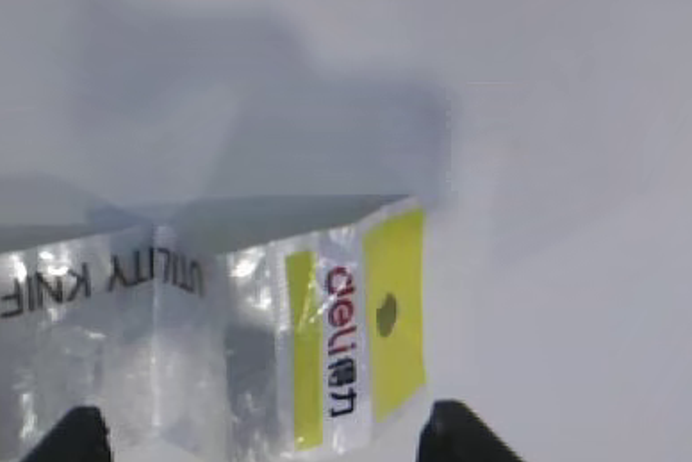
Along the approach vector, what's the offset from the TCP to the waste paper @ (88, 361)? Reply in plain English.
Projected onto the approach axis, the distance from the fingertips to the waste paper @ (88, 361) comes to 22 mm.
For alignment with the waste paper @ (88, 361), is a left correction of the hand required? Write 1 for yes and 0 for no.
1
